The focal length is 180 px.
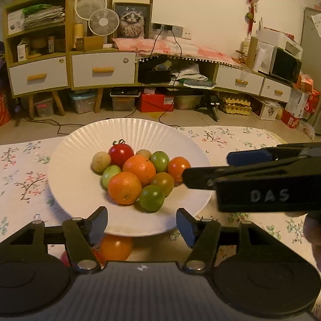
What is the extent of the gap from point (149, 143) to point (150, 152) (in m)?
0.036

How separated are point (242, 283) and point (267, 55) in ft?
5.157

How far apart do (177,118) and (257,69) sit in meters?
0.799

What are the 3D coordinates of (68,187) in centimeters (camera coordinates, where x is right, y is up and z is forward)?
(-10.2, -3.0, 18.6)

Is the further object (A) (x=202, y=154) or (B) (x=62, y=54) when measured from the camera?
(B) (x=62, y=54)

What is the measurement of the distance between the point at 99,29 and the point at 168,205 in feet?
3.611

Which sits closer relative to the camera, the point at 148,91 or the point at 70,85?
the point at 70,85

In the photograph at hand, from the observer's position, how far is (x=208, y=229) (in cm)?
8.8

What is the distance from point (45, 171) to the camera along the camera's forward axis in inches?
9.28

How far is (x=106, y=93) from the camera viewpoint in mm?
1074

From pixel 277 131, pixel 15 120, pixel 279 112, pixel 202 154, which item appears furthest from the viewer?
pixel 279 112

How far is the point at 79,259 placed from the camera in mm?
59

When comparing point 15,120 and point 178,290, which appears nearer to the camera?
point 178,290

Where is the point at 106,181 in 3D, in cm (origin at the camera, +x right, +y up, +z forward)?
(-6.4, -2.5, 21.3)

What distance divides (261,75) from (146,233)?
1.492 metres

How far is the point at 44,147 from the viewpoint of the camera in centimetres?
27.5

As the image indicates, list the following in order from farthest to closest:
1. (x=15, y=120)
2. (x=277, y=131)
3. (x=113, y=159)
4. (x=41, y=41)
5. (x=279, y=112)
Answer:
(x=279, y=112) > (x=277, y=131) > (x=15, y=120) > (x=41, y=41) > (x=113, y=159)

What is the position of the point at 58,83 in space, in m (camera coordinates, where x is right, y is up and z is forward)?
(-0.561, 0.444, 0.857)

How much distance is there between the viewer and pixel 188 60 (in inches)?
42.09

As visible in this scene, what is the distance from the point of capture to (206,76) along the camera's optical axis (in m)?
1.135

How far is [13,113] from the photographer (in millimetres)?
963

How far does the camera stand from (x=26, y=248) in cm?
5.5

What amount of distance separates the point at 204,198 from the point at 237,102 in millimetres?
1339
